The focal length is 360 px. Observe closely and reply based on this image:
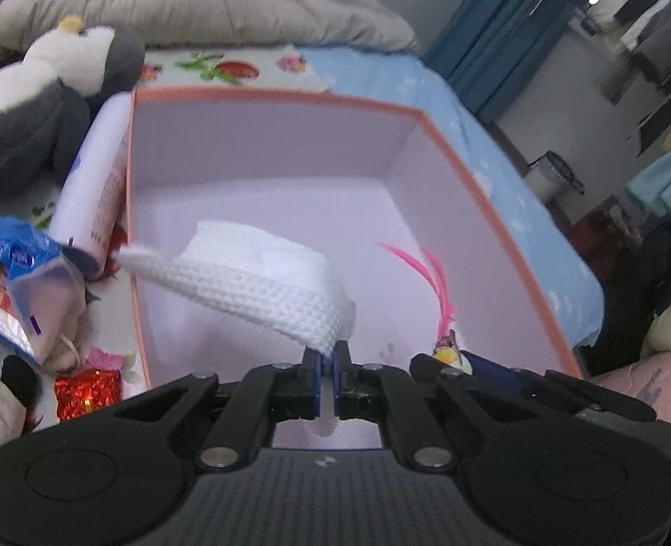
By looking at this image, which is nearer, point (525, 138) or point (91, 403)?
point (91, 403)

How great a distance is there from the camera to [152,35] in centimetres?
40.4

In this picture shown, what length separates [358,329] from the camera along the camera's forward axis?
0.340 metres

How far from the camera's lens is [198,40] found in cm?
45.9

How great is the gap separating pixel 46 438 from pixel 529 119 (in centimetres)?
244.0

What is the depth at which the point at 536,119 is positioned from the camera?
183.9 centimetres

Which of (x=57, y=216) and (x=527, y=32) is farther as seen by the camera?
(x=527, y=32)

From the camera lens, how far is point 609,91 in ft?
3.366

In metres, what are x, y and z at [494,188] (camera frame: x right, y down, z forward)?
(0.286, -0.151, 0.597)

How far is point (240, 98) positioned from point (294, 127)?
0.069m

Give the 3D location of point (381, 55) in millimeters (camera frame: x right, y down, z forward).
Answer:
(105, -486, 704)

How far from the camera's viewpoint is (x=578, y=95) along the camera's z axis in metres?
1.557

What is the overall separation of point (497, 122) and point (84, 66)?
2.381 meters

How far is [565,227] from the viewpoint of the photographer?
1799 mm

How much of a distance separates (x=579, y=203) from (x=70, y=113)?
7.563 feet

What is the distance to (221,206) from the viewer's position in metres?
0.350

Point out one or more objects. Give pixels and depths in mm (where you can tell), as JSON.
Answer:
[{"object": "plush penguin", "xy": [23, 106]}, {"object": "red foil block", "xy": [86, 392], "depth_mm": 206}, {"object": "open box", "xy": [280, 99], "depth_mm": 298}, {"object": "blue snack packet", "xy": [4, 271]}, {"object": "white tube", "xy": [96, 184], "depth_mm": 252}, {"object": "white waffle-knit cloth", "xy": [251, 281]}]

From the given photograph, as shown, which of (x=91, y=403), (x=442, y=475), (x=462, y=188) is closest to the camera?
(x=442, y=475)
